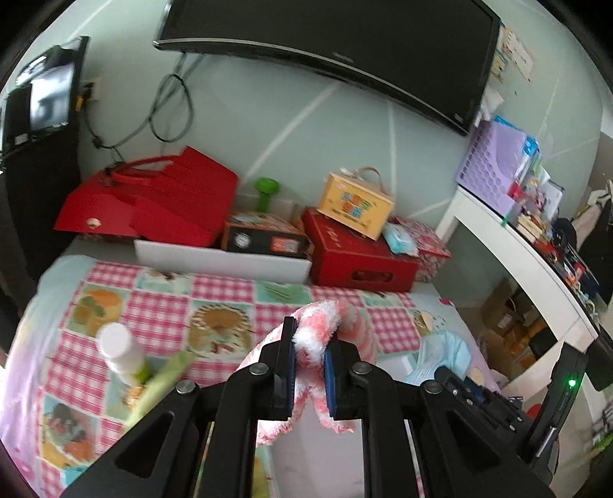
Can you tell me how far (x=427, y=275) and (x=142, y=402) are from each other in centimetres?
91.0

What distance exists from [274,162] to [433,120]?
503mm

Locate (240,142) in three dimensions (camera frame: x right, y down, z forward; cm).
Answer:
(-19.2, -35.8, 61.3)

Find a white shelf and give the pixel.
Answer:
(529,253)

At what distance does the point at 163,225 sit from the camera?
0.421m

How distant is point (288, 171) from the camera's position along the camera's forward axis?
698mm

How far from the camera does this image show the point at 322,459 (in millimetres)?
244

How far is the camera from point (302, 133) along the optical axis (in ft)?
2.054

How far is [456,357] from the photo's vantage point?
0.194 meters

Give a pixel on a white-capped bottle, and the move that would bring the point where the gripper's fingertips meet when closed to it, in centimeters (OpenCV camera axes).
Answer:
(121,356), offset (-21.1, 7.2, 6.1)

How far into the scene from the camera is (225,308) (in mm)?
406

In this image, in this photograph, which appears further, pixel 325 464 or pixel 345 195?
pixel 345 195

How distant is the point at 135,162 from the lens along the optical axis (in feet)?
1.517

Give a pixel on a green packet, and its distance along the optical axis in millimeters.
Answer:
[161, 383], 237 millimeters

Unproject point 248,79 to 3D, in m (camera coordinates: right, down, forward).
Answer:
(-0.159, -0.513, 0.493)

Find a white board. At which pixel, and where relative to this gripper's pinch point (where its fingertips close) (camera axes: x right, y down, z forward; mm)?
(222, 261), offset (-177, -40, 353)

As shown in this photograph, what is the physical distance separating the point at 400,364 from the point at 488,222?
0.580 m

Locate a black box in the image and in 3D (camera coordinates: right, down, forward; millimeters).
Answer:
(264, 236), at (-86, -58, 490)

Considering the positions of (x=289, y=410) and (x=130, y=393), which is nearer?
(x=289, y=410)

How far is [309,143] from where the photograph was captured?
2.127ft

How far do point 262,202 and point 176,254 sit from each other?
33.7 cm

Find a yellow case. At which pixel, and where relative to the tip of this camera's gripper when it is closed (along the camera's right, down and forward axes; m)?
[358,201], offset (0.153, -0.212, 0.515)

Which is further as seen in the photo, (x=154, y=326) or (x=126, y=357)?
(x=154, y=326)
